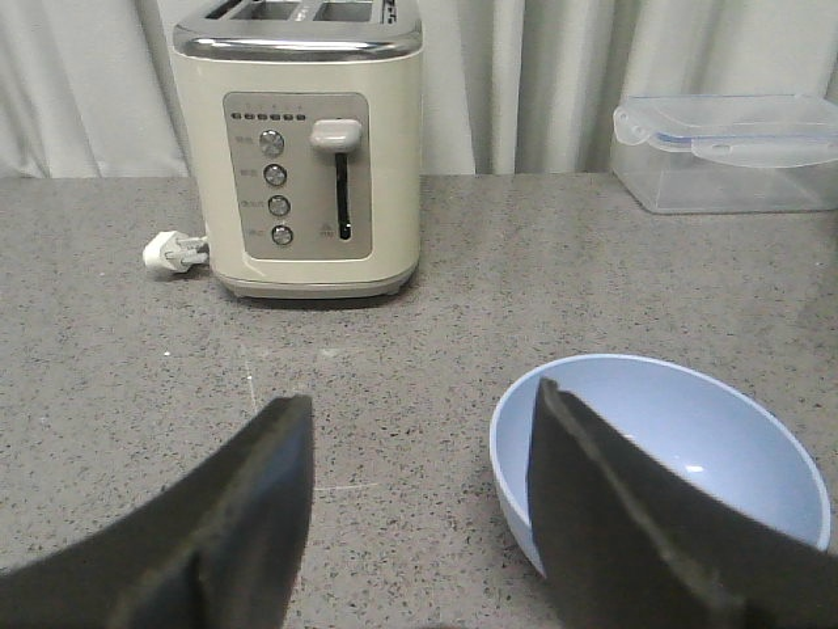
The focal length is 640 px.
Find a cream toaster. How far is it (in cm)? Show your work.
Pixel: (301, 92)
Edges: (190, 149), (419, 149)
Span in pixels = 419 - 190 = 229 px
Physical span ≈ 14.2 cm
Distance from the camera = focal length × physical span / span in pixels = 640 × 14.2 / 229 = 39.7 cm
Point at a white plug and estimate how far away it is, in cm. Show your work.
Pixel: (173, 252)
Edges: (175, 231), (175, 271)
Span in pixels = 271 - 231 = 40 px
Physical span ≈ 3.0 cm
Distance from the camera = focal length × physical span / span in pixels = 640 × 3.0 / 40 = 48.0 cm
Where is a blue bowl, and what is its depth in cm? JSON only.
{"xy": [716, 439], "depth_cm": 30.8}
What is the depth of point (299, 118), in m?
0.374
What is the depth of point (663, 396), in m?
0.322
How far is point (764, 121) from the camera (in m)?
0.584
